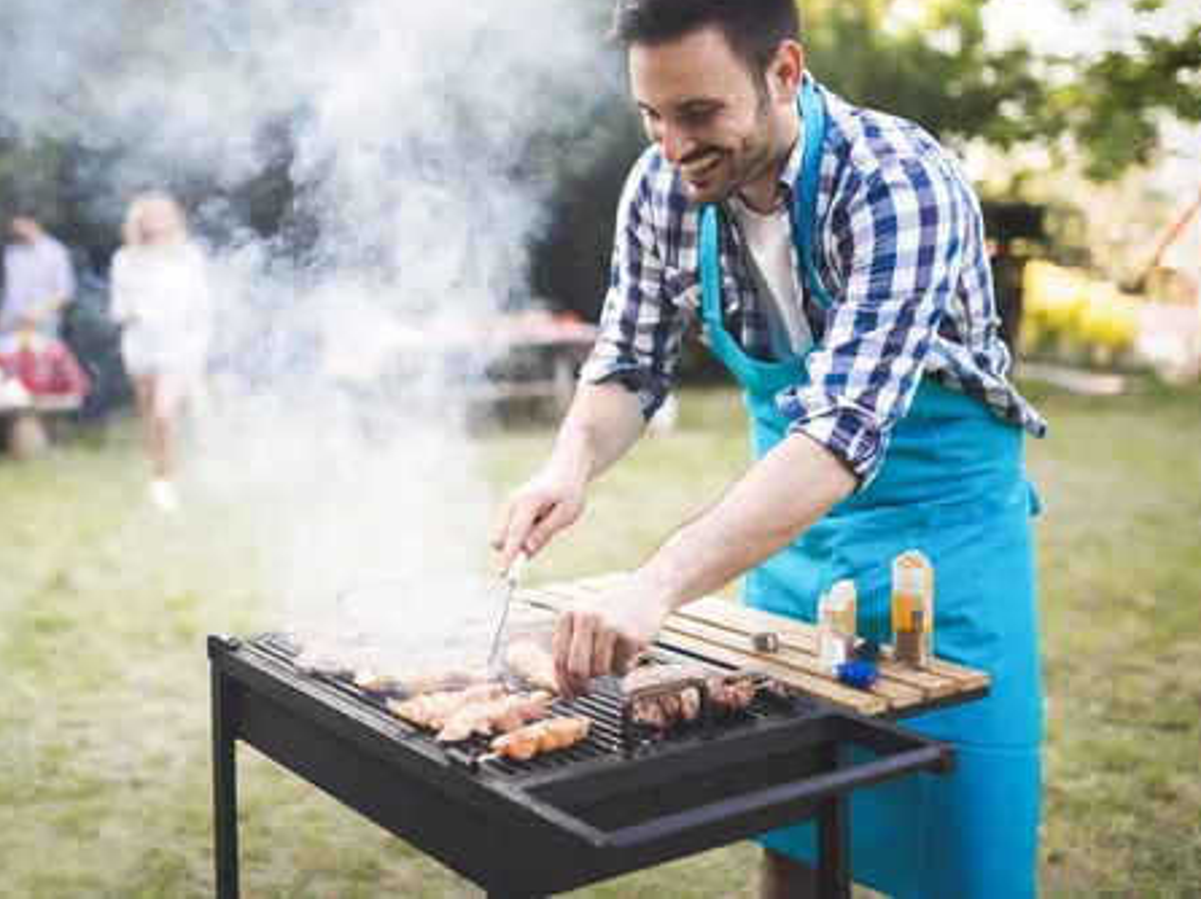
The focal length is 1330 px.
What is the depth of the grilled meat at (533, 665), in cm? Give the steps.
Edges: (531, 640), (531, 687)
Real size: about 8.9 cm
Apparent size = 687 - 640 = 47 px
Distance from the camera = focal length * real size / apparent size = 1330 * 8.9 / 47 = 251.9 cm
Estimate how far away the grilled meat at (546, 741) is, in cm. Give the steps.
Edges: (492, 753), (591, 722)
Real size: about 15.8 cm
Apparent size = sqrt((591 - 492)^2 + (753 - 722)^2) = 104 px
Distance from the camera = focal length * real size / apparent size = 1330 * 15.8 / 104 = 202.1 cm
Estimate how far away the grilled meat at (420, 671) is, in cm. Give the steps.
Edges: (354, 682), (486, 665)
Real size: about 23.9 cm
Apparent size = sqrt((486 - 354)^2 + (682 - 665)^2) = 133 px
Distance from the camera = focal length * real size / apparent size = 1330 * 23.9 / 133 = 239.0 cm
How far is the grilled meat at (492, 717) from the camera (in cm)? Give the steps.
Edges: (438, 731), (550, 701)
Real size: about 18.5 cm
Apparent size = sqrt((550 - 438)^2 + (731 - 701)^2) = 116 px
Distance from the camera = focal length * real size / apparent size = 1330 * 18.5 / 116 = 212.1 cm
